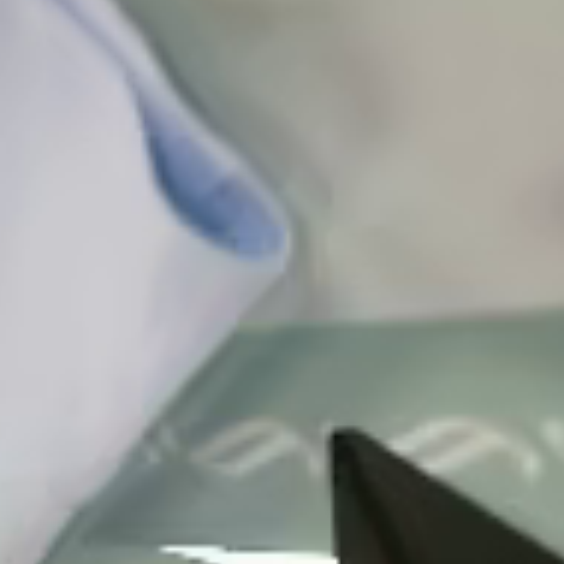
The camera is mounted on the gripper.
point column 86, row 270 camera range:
225 millimeters
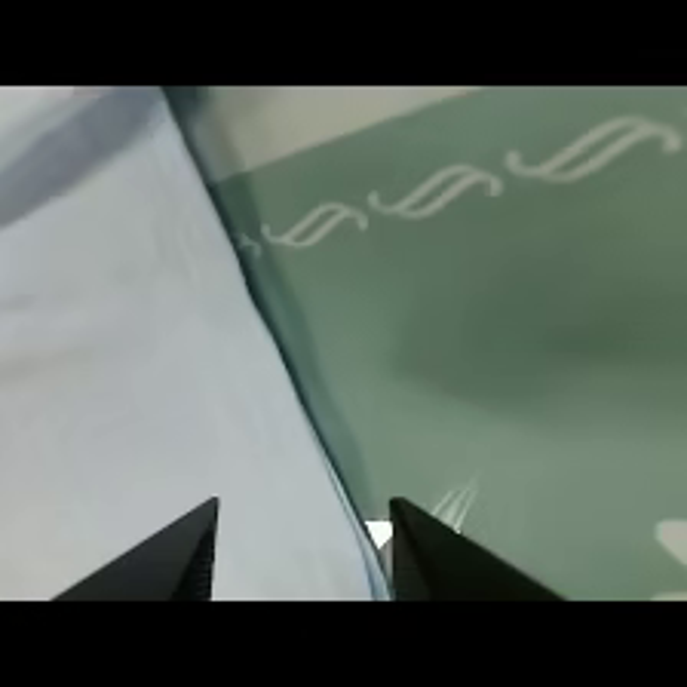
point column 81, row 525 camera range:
351 millimeters
